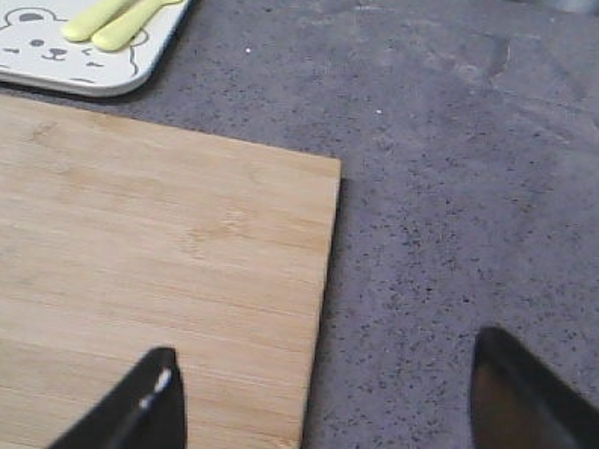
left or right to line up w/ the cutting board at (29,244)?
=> left
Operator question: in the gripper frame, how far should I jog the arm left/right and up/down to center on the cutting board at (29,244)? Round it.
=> left: 6 in, then down: 3 in
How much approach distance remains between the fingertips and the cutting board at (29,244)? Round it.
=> 9 in
